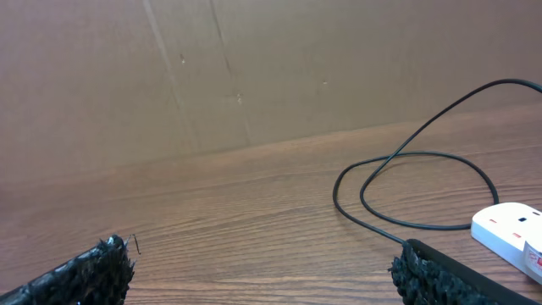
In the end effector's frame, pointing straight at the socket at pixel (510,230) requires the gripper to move down.
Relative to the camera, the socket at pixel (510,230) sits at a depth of 10 in.
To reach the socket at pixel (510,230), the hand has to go right.
